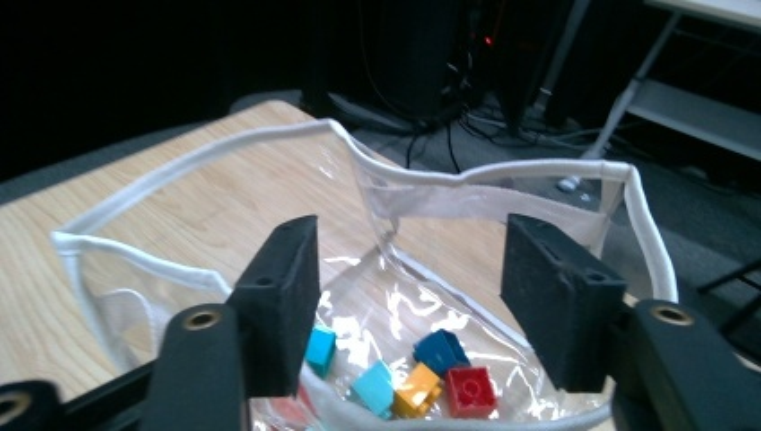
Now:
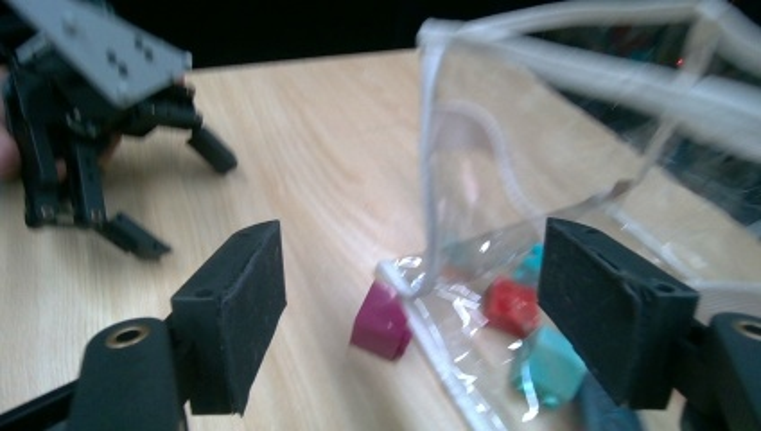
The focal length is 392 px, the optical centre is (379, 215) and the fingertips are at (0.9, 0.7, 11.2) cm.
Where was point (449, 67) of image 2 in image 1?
[89, 264]
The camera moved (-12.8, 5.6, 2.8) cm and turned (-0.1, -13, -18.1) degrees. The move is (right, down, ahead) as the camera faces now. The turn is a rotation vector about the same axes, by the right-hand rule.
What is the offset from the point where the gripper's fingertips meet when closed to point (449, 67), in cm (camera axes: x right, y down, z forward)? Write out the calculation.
Same point in image 1: (89, 264)
Lens distortion: small
Corrected for the turn = (89, 264) rotated by (0.1, 13, 18.1) degrees = (207, 189)
Disparity in x = 207 - 449 = -242 px
Pixels from centre = 207 - 379 = -172 px
Depth = (focal length * move right - pixels from centre * move ahead) / disparity = (392 * (-12.8) - (-172) * 2.8) / (-242) = (-5017.6 - (-481.6)) / (-242) = -4536 / (-242) = 18.7 cm
Right of the camera = (x - centre x) * depth / focal length = (449 - 379) * 18.7 / 392 = 3.3 cm
Down from the camera = (y - centre y) * depth / focal length = (67 - 215) * 18.7 / 392 = -7.1 cm
From the fingertips = (right, down, depth) - fingertips = (3.3, -7.1, 18.7) - (0.9, 0.7, 11.2) = (2.4, -7.8, 7.5) cm
Would the fingertips close on that exact spot? no
